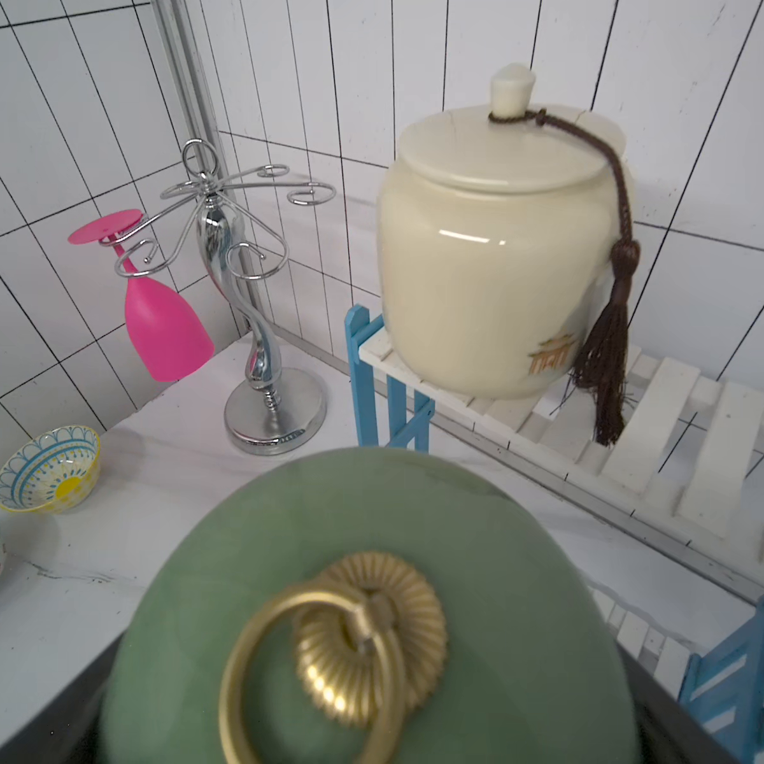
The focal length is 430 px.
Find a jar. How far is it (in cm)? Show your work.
Position in the image: (496, 197)
Edge pixels: (378, 231), (618, 231)
Size in pixels = 618 - 378 = 240 px
Actual size ≈ 10.5 cm
Distance from the camera = focal length * actual size / size in pixels = 430 * 10.5 / 240 = 18.8 cm
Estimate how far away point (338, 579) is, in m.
0.06
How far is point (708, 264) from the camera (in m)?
0.34
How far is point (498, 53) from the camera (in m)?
0.35
